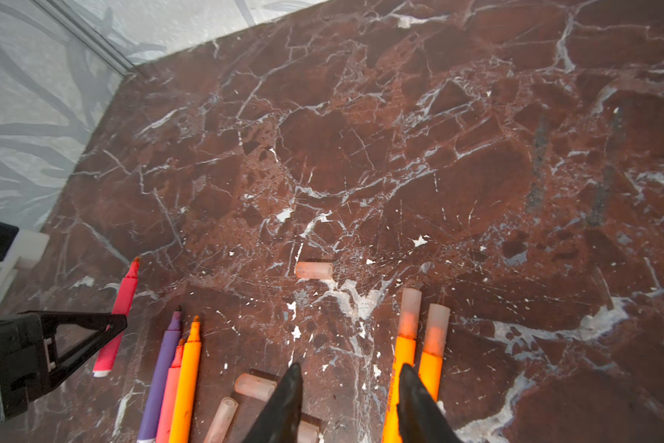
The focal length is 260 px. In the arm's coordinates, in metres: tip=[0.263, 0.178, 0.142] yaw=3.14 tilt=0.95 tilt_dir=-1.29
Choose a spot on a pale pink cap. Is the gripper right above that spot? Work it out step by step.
Pale pink cap: pixel (410, 295)
Where the gripper would land: (402, 363)
Error right in the image ≈ 0.013 m
Error up in the image ≈ 0.048 m
Image right, in the arm's axes = (cos(yaw), sin(yaw)) = (cos(3.14), sin(3.14)) = (-1.000, 0.002)
Image up, in the arm's axes = (-sin(yaw), cos(yaw)) = (-0.002, -1.000)
Move = error right * image right + error up * image up = 0.013 * (-1.000, 0.002) + 0.048 * (-0.002, -1.000) = (-0.013, -0.048) m
Target = tip + move = (0.263, 0.178) + (-0.013, -0.048) = (0.250, 0.130) m
Distance to move = sqrt((-0.013)^2 + (-0.048)^2) = 0.050 m
Lined up (within 0.02 m)? 0.050 >= 0.02, so no
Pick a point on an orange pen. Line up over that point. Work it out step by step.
Orange pen: pixel (405, 347)
Where the gripper would land: (402, 363)
Error right in the image ≈ 0.006 m
Error up in the image ≈ 0.011 m
Image right, in the arm's axes = (cos(yaw), sin(yaw)) = (cos(3.14), sin(3.14)) = (-1.000, 0.002)
Image up, in the arm's axes = (-sin(yaw), cos(yaw)) = (-0.002, -1.000)
Move = error right * image right + error up * image up = 0.006 * (-1.000, 0.002) + 0.011 * (-0.002, -1.000) = (-0.006, -0.011) m
Target = tip + move = (0.263, 0.178) + (-0.006, -0.011) = (0.257, 0.167) m
Distance to move = sqrt((-0.006)^2 + (-0.011)^2) = 0.013 m
Lined up before moving (within 0.02 m)? 0.013 < 0.02, so yes
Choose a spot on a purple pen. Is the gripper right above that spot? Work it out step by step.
Purple pen: pixel (149, 424)
Where the gripper would land: (402, 363)
Error right in the image ≈ -0.249 m
Error up in the image ≈ -0.050 m
Image right, in the arm's axes = (cos(yaw), sin(yaw)) = (cos(3.14), sin(3.14)) = (-1.000, 0.002)
Image up, in the arm's axes = (-sin(yaw), cos(yaw)) = (-0.002, -1.000)
Move = error right * image right + error up * image up = -0.249 * (-1.000, 0.002) + (-0.050) * (-0.002, -1.000) = (0.249, 0.050) m
Target = tip + move = (0.263, 0.178) + (0.249, 0.050) = (0.512, 0.228) m
Distance to move = sqrt(0.249^2 + 0.050^2) = 0.254 m
Lined up (within 0.02 m)? 0.254 >= 0.02, so no
